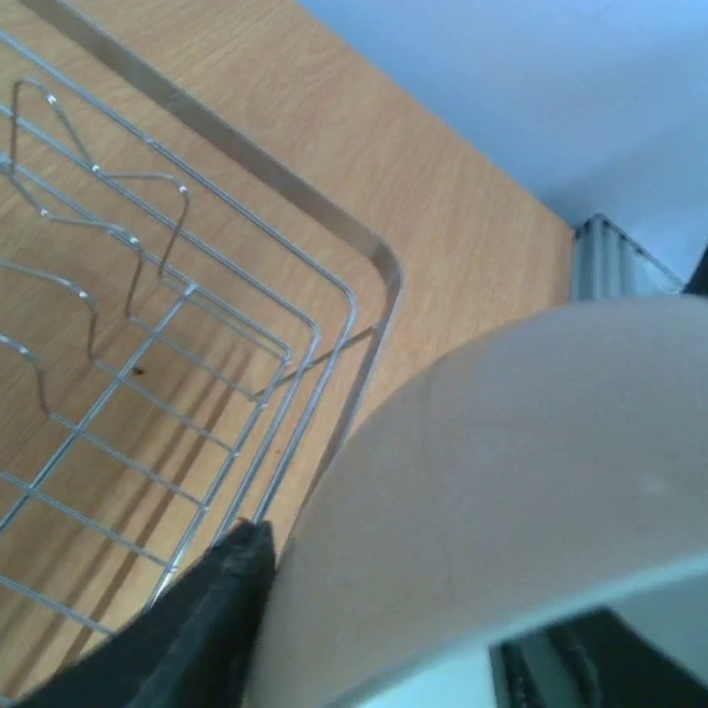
Which way should the rack located at (129, 295) slide to get closer to the centre of the photo, left or right? Right
If a hand at the photo's centre reaches for the rack located at (129, 295), does it go right or left? Left
